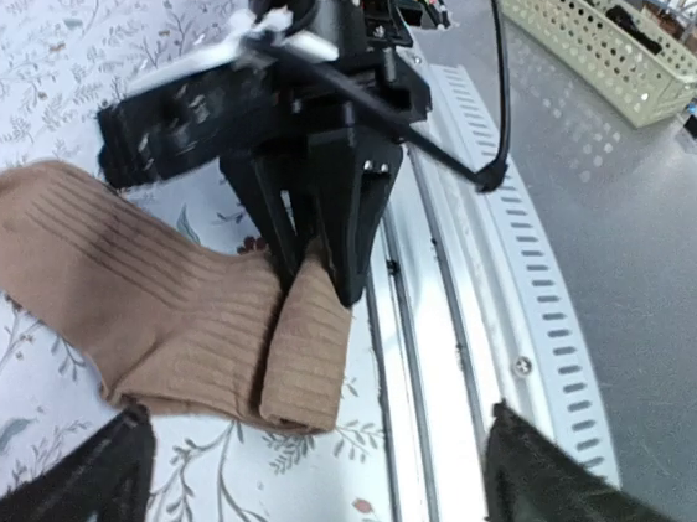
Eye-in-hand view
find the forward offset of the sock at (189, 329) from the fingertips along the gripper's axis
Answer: It's 7.4 centimeters.
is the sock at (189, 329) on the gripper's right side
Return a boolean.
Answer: False
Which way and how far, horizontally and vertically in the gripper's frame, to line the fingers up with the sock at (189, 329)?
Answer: Go 5.6 centimeters to the left and 3.0 centimeters down.
